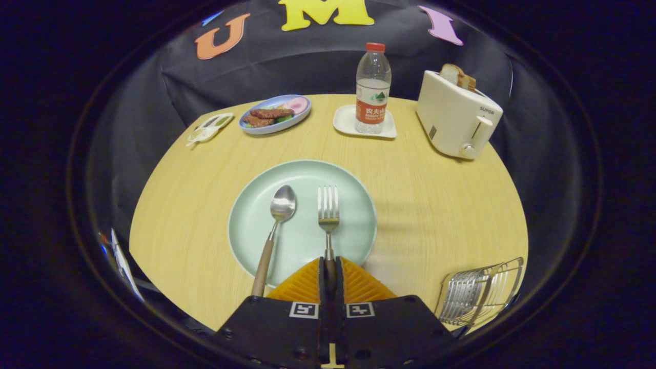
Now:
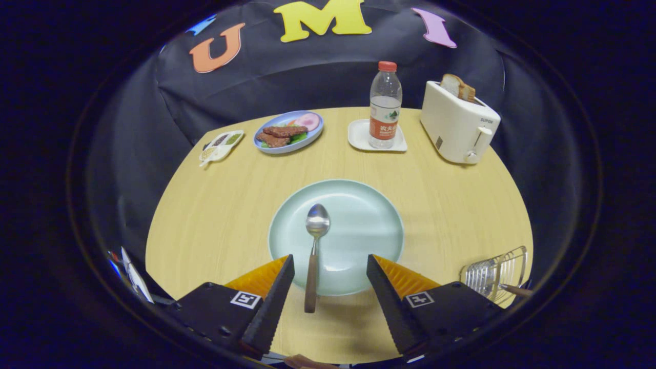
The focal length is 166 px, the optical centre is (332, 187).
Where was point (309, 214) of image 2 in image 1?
[276, 196]
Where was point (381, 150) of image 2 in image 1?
[366, 135]
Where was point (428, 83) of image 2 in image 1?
[426, 72]
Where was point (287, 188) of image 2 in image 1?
[261, 169]
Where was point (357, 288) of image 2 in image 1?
hidden
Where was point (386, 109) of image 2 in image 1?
[372, 90]
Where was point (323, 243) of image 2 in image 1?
[285, 229]
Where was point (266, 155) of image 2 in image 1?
[248, 136]
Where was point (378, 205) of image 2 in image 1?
[351, 191]
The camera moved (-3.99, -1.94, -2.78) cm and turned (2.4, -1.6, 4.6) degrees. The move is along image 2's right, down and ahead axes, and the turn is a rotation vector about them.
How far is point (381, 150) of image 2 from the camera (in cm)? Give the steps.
Match in image 1: (366, 135)
Lens distortion: too large to triangulate
Depth ≈ 35.7 cm
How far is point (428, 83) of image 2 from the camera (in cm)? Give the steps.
Match in image 1: (426, 72)
Lens distortion: too large to triangulate
Depth ≈ 28.6 cm
